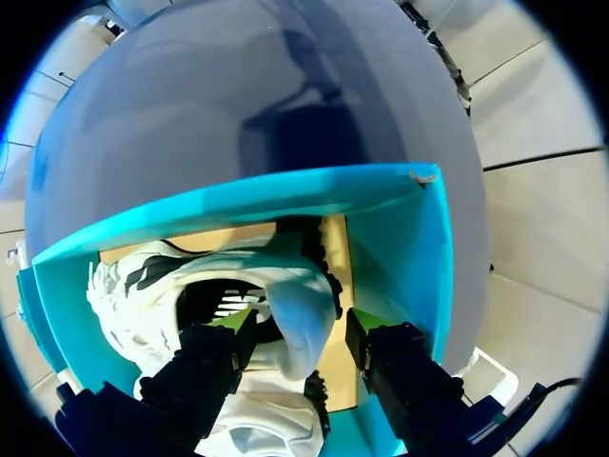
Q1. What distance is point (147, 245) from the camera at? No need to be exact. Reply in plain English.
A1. About 18 centimeters.

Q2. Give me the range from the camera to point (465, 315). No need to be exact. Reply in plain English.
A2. Depth: 21 centimeters.

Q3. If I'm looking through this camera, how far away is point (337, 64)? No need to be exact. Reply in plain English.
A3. Looks like 19 centimeters.

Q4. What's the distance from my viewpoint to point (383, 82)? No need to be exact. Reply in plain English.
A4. Looks like 19 centimeters.

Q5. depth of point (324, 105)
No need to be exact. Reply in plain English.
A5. Somewhere near 19 centimeters.

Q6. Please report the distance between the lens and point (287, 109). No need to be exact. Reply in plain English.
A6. The depth is 19 centimeters.

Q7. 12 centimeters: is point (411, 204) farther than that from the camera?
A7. No

